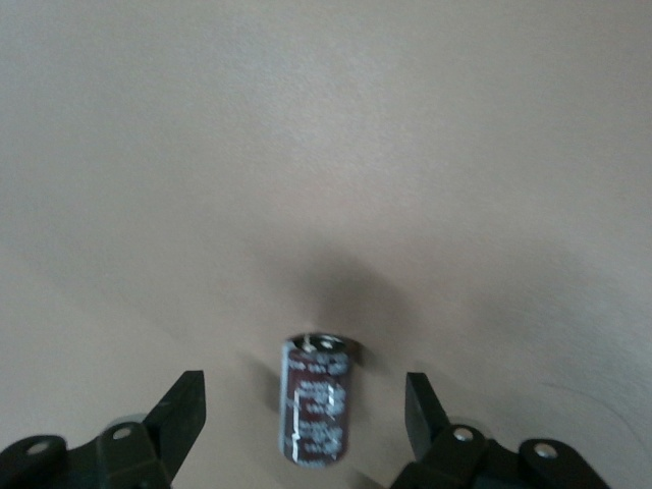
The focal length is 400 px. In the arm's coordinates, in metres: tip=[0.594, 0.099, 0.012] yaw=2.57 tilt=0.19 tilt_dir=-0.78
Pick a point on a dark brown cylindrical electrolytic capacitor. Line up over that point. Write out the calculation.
Dark brown cylindrical electrolytic capacitor: at (318, 361)
Going straight down, the gripper lands at: (304, 398)
Offset right in the picture ≈ 0.008 m
Offset up in the picture ≈ 0.019 m
Picture right, in the arm's axes = (cos(yaw), sin(yaw)) = (cos(2.57), sin(2.57)) = (-0.841, 0.541)
Picture up, in the arm's axes = (-sin(yaw), cos(yaw)) = (-0.541, -0.841)
Move = offset right * picture right + offset up * picture up = 0.008 * (-0.841, 0.541) + 0.019 * (-0.541, -0.841) = (-0.017, -0.012) m
New position = tip + move = (0.594, 0.099) + (-0.017, -0.012) = (0.577, 0.087) m
Distance to move = sqrt((-0.017)^2 + (-0.012)^2) = 0.021 m
Lined up before the move (within 0.02 m)? 0.021 >= 0.02, so no
